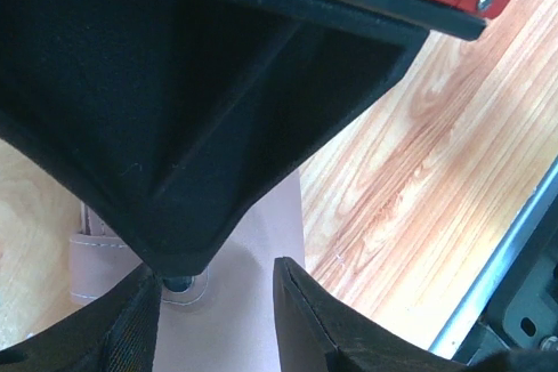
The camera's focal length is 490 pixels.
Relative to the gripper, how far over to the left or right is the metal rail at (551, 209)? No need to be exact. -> 16 centimeters right
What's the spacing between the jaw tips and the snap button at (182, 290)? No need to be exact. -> 3 centimeters
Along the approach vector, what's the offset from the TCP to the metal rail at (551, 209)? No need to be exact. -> 7 centimeters
